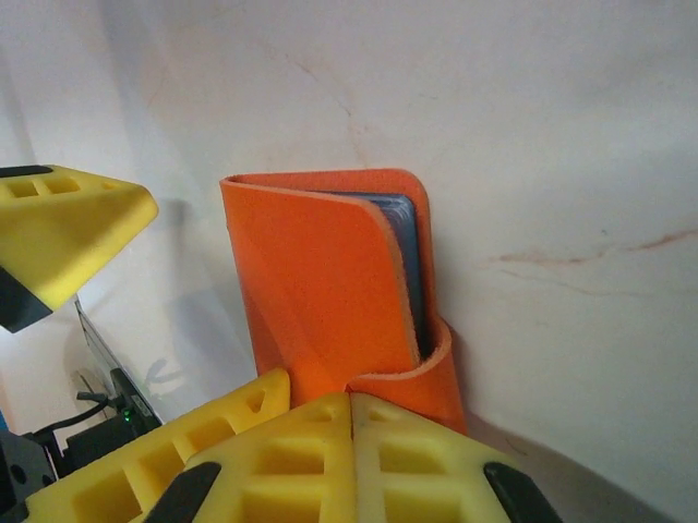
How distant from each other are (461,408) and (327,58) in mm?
79

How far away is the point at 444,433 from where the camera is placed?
7.2 cm

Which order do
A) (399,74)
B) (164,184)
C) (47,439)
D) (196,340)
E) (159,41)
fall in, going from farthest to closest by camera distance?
(47,439)
(196,340)
(164,184)
(159,41)
(399,74)

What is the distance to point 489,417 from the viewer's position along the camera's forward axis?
8.6 cm

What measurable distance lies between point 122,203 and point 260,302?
0.08 meters

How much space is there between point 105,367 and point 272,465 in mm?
579

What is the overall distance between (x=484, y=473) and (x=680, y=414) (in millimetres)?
28

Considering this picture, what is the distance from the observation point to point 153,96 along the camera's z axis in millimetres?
176

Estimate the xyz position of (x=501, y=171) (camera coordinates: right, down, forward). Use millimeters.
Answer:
(25, -15, 70)

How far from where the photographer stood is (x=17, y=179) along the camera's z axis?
15.2 centimetres

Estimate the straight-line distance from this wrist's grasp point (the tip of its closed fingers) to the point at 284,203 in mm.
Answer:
50

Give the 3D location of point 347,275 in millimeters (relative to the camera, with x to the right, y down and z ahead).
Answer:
(0, 3, 88)

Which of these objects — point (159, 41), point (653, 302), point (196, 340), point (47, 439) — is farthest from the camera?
point (47, 439)

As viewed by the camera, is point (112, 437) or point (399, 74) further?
point (112, 437)

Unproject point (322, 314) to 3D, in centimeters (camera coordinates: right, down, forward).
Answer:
(-0.6, 1.2, 10.0)

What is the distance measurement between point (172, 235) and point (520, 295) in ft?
0.58

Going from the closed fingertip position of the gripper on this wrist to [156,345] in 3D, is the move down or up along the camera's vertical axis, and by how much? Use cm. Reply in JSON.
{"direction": "down", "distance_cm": 2.6}

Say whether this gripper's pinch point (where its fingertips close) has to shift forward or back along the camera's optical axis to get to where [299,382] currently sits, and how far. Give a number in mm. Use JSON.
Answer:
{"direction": "forward", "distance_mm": 25}

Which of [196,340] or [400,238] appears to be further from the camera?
[196,340]

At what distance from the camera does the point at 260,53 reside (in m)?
0.11

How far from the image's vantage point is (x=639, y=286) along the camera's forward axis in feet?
0.19

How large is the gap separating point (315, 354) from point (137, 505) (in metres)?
0.05

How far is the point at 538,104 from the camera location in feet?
0.20

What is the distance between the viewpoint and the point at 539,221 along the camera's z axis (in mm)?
67

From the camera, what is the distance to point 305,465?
74 mm

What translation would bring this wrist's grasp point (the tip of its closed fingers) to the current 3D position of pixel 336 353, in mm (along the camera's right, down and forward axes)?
(-4, -12, 6)

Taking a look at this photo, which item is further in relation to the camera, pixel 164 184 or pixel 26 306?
pixel 164 184
